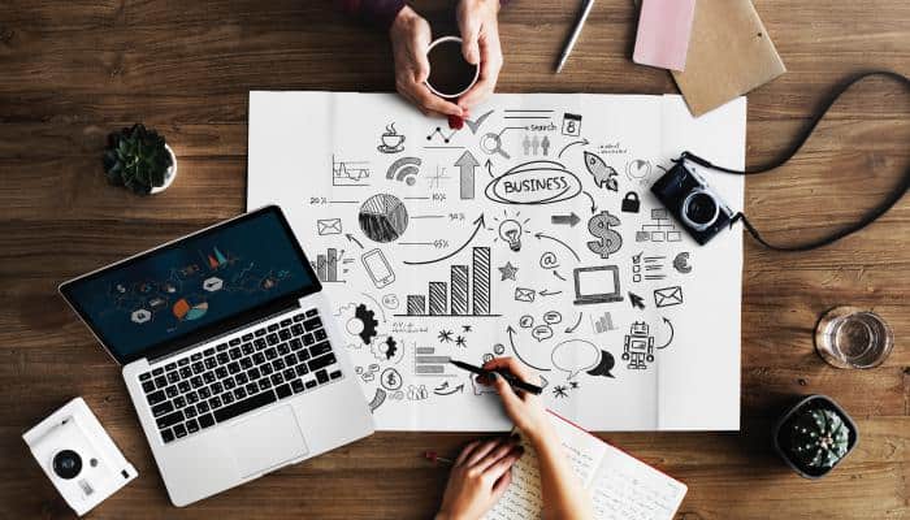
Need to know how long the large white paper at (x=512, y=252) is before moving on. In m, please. 0.75 meters
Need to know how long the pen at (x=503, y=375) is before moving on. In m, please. 0.14 meters
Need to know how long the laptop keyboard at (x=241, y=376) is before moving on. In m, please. 0.27 meters
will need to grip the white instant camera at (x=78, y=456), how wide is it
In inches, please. 4 inches
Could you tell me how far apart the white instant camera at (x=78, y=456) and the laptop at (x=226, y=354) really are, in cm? 26 centimeters
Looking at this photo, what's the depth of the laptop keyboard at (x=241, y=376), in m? 1.75 meters
